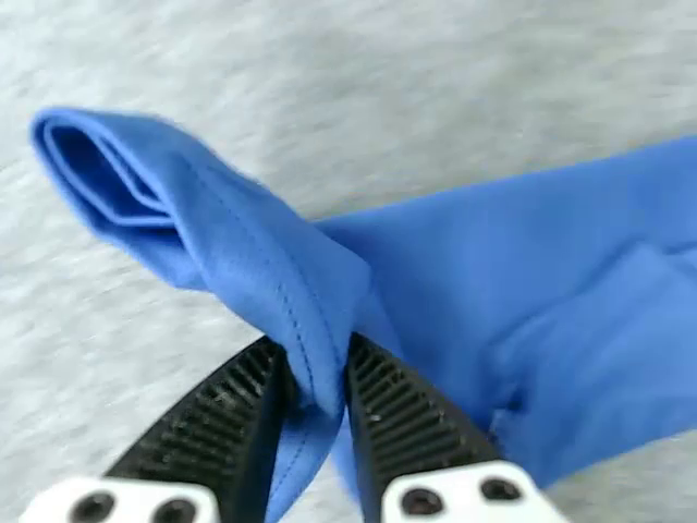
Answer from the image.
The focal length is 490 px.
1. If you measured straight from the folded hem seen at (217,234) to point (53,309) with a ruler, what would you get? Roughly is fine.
165 millimetres
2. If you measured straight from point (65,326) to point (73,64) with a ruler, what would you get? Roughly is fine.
121 millimetres
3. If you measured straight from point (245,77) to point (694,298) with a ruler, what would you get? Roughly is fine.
210 millimetres
